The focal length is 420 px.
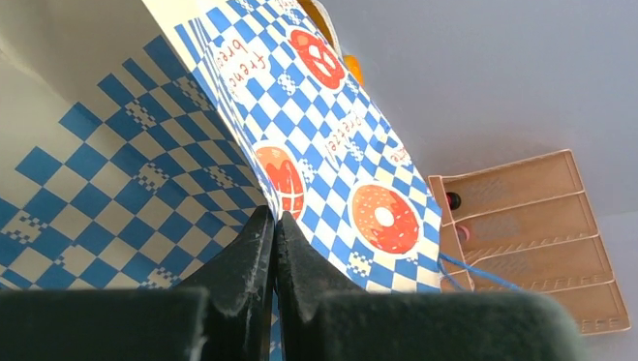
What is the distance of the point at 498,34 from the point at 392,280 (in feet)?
2.04

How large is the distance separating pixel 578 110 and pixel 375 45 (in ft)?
1.27

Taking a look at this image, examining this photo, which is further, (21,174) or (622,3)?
(622,3)

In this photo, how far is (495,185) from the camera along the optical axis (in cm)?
93.0

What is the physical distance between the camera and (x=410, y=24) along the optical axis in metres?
0.70

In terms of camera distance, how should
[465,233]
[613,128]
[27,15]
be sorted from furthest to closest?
[465,233]
[613,128]
[27,15]

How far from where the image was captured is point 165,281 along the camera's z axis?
185 mm

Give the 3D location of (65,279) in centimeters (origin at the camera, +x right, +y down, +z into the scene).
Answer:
(-11.2, 4.4, 17.5)

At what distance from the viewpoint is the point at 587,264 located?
0.84 m

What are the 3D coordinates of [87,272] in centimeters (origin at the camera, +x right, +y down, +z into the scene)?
(-10.3, 4.1, 17.8)

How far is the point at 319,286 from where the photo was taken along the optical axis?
0.08m

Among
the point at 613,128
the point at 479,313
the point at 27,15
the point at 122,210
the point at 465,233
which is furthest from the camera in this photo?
the point at 465,233

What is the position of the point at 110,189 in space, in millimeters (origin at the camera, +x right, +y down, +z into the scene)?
(-94, 4, 180)

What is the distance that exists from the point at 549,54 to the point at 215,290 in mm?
785

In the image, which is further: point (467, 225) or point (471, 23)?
point (467, 225)

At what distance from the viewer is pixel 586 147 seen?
0.86 m

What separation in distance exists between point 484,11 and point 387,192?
557 mm

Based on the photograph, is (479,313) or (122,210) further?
(122,210)

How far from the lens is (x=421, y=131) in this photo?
0.88 m

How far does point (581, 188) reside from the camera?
845 millimetres

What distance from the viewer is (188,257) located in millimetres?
186

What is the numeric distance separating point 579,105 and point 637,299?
37.9 cm

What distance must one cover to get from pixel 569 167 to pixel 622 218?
0.20 meters
